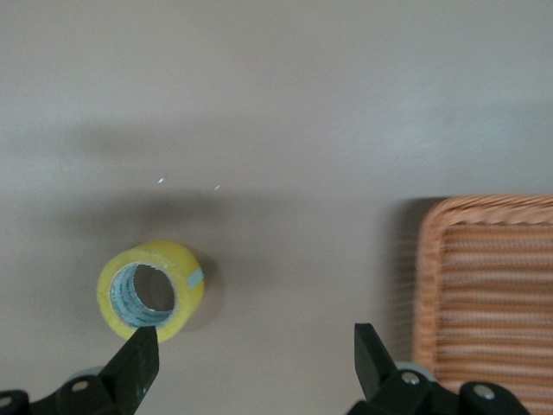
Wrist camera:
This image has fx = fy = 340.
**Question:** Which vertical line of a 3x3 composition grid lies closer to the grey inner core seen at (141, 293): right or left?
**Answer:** Left.

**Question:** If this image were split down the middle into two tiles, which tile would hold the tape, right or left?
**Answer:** Left.

